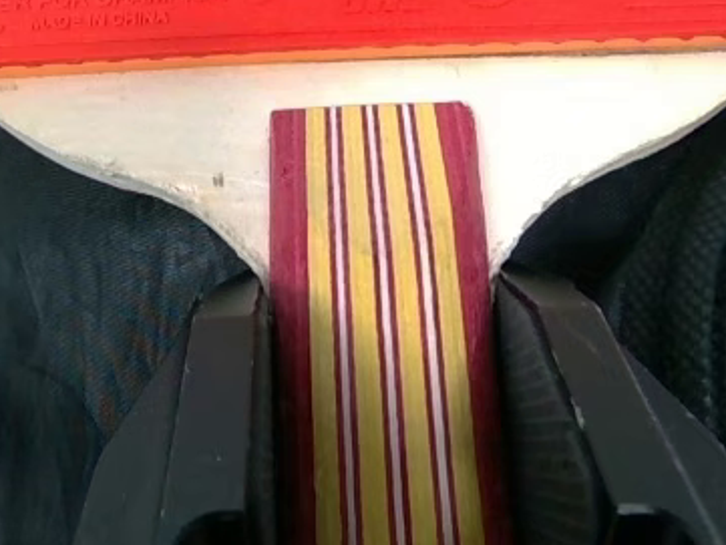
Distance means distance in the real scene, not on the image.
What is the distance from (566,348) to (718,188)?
4.5 cm

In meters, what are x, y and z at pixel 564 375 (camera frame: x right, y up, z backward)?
(0.017, -0.009, -0.070)

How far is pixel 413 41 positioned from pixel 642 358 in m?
0.049

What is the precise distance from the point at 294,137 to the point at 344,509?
4.4cm

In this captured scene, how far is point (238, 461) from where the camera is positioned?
0.206 feet

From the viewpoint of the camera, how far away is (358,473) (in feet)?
0.262

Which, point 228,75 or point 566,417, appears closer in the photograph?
point 566,417

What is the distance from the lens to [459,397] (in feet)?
0.273

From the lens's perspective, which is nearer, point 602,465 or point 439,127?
point 602,465

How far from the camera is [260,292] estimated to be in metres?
0.086

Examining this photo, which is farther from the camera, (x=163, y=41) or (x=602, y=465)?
(x=163, y=41)

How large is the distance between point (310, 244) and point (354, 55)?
0.093ft

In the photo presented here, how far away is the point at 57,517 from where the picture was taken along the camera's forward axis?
10.6 cm

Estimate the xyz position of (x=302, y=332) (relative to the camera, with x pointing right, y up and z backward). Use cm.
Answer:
(-0.7, -0.6, -8.5)

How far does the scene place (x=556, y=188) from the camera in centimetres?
9.7

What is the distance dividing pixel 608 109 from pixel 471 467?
0.050 meters

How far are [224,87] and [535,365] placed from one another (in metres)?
0.053

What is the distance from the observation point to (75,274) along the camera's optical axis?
4.62 inches

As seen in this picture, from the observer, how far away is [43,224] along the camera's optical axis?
0.121 metres

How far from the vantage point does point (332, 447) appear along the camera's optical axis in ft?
0.265

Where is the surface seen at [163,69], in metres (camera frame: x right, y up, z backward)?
(-0.026, 0.027, -0.101)
